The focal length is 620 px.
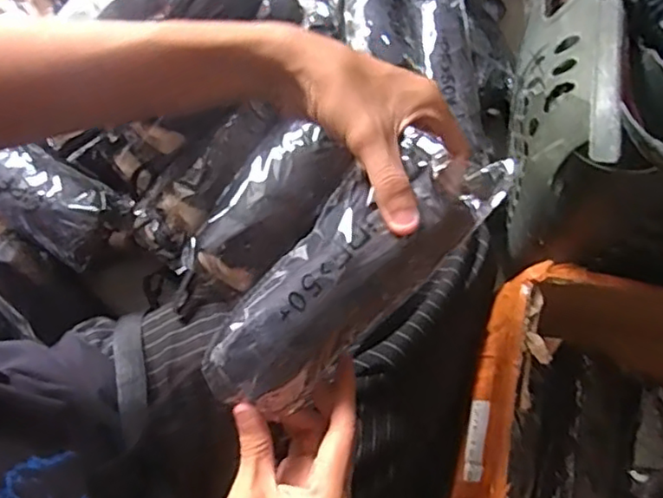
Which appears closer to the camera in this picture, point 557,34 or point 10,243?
point 557,34

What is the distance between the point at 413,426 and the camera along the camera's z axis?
0.492 meters

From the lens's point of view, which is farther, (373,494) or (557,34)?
(373,494)

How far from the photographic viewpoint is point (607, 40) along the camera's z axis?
357mm

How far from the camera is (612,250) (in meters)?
0.479

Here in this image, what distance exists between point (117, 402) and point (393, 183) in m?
0.279

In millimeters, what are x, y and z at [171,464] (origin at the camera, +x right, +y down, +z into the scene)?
(-121, 162, 464)

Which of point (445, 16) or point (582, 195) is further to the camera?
point (445, 16)

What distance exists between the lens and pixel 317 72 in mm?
329

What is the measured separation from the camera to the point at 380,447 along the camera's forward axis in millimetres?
476

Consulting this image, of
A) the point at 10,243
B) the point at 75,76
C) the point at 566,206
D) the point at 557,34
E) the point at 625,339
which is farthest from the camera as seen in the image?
the point at 625,339

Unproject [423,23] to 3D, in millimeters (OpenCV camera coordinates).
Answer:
(86, -210, 588)

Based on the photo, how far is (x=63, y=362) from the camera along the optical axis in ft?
1.568

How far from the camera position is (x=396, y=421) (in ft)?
1.602

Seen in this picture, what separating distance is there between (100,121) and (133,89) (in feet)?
0.104

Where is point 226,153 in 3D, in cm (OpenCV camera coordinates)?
(-8.8, -7.9, 51.7)

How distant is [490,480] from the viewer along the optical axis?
0.432m

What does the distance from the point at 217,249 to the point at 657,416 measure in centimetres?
42.1

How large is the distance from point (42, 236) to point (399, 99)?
0.324m

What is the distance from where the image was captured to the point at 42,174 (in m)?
0.511

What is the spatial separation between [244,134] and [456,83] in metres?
0.197

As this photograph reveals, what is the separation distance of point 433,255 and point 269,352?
0.106m

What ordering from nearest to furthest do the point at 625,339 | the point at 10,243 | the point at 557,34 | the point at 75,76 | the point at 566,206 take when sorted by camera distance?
the point at 75,76 < the point at 557,34 < the point at 566,206 < the point at 10,243 < the point at 625,339
